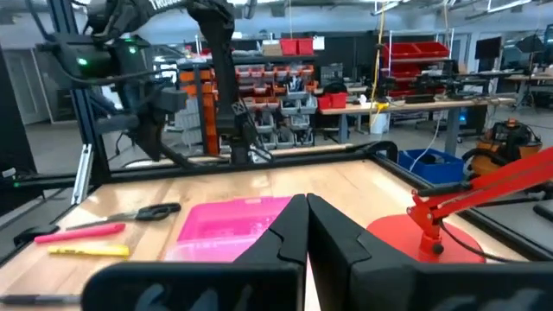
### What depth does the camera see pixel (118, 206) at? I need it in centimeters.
Roughly 58.1 cm

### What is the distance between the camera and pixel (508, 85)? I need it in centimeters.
Roughly 387.0 cm

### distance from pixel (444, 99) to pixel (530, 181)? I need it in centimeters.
Roughly 286.2 cm

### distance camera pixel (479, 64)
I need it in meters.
Roughly 3.755 m

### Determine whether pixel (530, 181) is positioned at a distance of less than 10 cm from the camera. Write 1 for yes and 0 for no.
0

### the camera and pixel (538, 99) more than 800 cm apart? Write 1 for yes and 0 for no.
0

